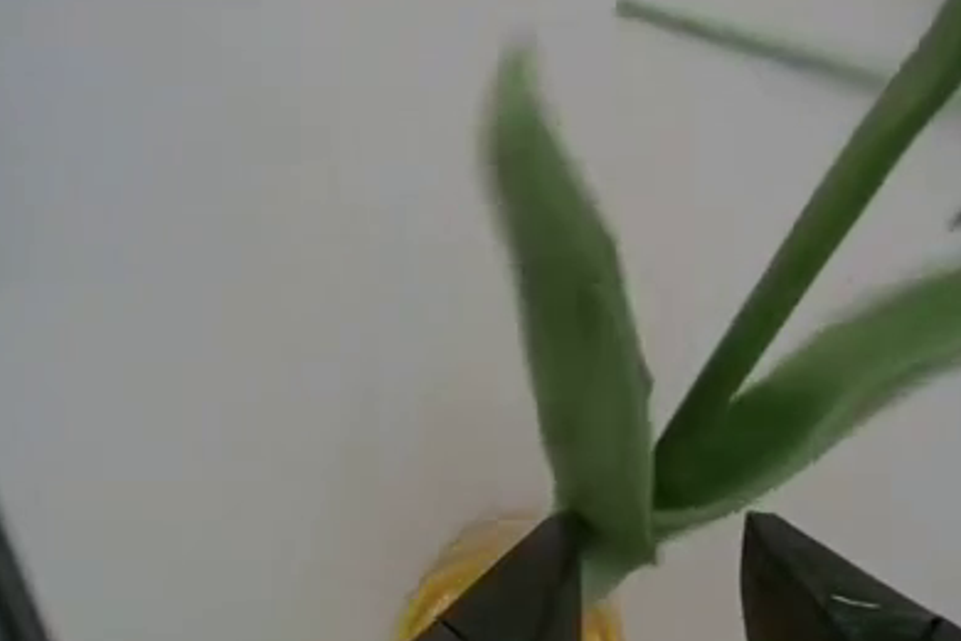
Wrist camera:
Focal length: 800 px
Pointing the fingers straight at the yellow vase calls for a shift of 56 millimeters to the left and 98 millimeters down.
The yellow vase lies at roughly 296 millimeters from the camera.
